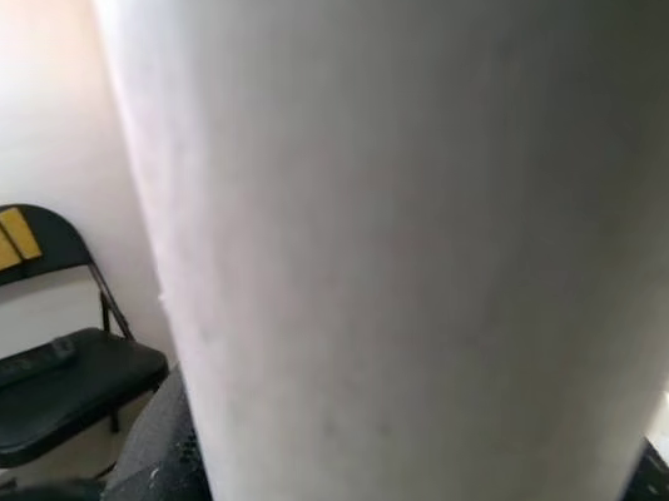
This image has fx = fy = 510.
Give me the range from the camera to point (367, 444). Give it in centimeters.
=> 5.6 cm.
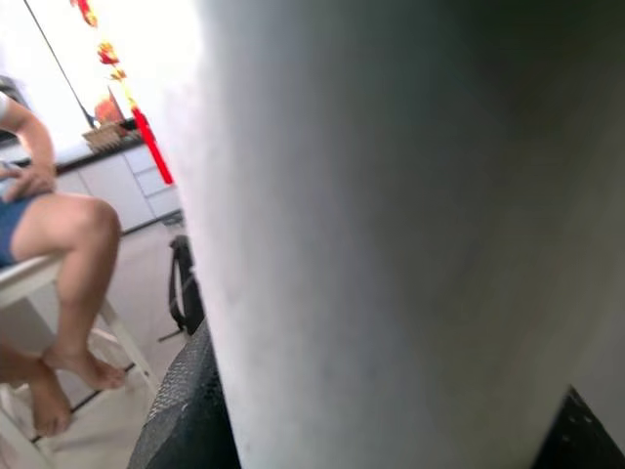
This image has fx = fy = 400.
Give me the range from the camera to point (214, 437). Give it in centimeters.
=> 6.2 cm.
